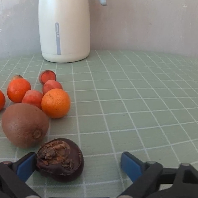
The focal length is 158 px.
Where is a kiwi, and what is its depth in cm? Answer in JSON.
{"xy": [25, 125], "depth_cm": 15.4}
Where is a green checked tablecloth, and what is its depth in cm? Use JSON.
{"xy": [157, 105], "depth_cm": 23.3}
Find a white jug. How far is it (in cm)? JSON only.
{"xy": [64, 20], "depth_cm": 30.2}
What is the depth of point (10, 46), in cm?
44.6
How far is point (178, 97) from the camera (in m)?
0.25
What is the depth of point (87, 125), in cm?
20.4
